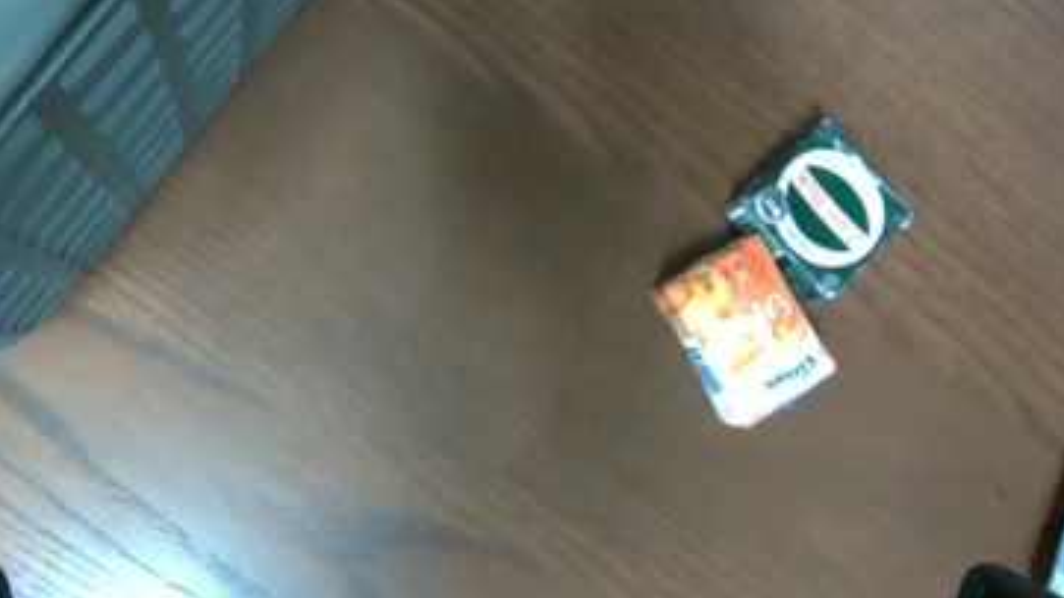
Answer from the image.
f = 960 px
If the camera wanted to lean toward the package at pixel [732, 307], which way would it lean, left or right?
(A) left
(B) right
B
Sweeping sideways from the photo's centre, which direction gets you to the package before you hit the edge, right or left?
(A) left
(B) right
B
